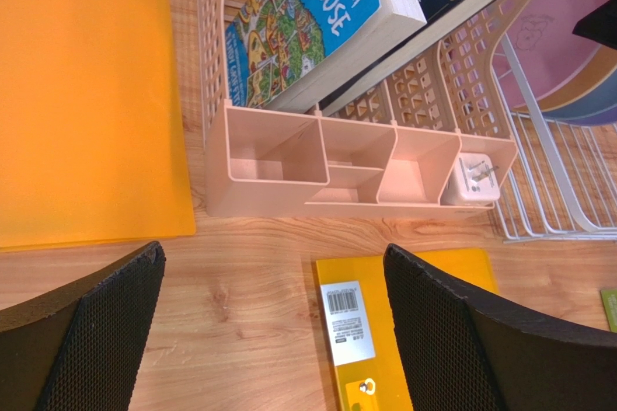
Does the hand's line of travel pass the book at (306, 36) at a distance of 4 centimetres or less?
Yes.
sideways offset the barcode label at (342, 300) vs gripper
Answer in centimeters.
6.4 centimetres to the right.
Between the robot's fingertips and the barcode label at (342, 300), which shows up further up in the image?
The robot's fingertips.
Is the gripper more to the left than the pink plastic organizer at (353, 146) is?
Yes.
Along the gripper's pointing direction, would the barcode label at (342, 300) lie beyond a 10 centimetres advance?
No.
